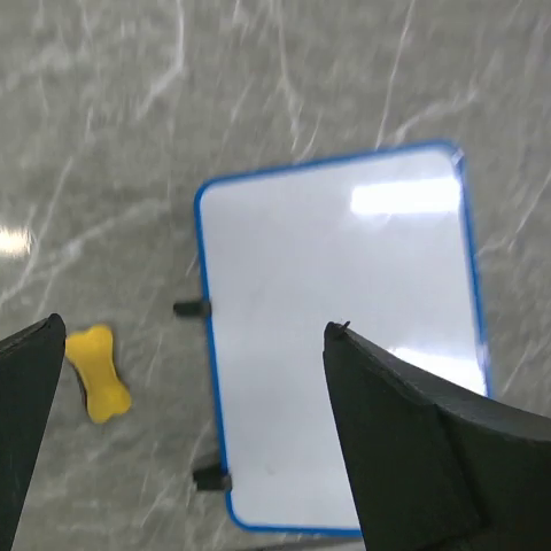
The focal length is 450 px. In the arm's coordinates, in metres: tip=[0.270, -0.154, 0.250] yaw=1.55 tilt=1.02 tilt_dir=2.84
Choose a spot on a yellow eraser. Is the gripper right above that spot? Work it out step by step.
Yellow eraser: at (88, 349)
Going straight down, the gripper lands at: (88, 320)
Gap right in the image ≈ -0.002 m
Gap up in the image ≈ -0.023 m
Image right, in the arm's axes = (cos(yaw), sin(yaw)) = (cos(1.55), sin(1.55)) = (0.021, 1.000)
Image up, in the arm's axes = (-sin(yaw), cos(yaw)) = (-1.000, 0.021)
Move = gap right × image right + gap up × image up = -0.002 × (0.021, 1.000) + (-0.023) × (-1.000, 0.021) = (0.023, -0.002) m
Goal = tip + move = (0.270, -0.154) + (0.023, -0.002) = (0.293, -0.156) m
Length of the move = √(0.023² + (-0.002)²) = 0.023 m
Lined up (within 0.02 m)? 0.023 ≥ 0.02, so no
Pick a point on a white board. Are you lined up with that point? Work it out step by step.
White board: at (358, 238)
Going straight down, the gripper lands at: (88, 320)
Gap right in the image ≈ 0.189 m
Gap up in the image ≈ 0.065 m
Image right, in the arm's axes = (cos(yaw), sin(yaw)) = (cos(1.55), sin(1.55)) = (0.021, 1.000)
Image up, in the arm's axes = (-sin(yaw), cos(yaw)) = (-1.000, 0.021)
Move = gap right × image right + gap up × image up = 0.189 × (0.021, 1.000) + 0.065 × (-1.000, 0.021) = (-0.061, 0.190) m
Goal = tip + move = (0.270, -0.154) + (-0.061, 0.190) = (0.209, 0.036) m
Length of the move = √((-0.061)² + 0.190²) = 0.200 m
Lined up (within 0.02 m)? 0.200 ≥ 0.02, so no
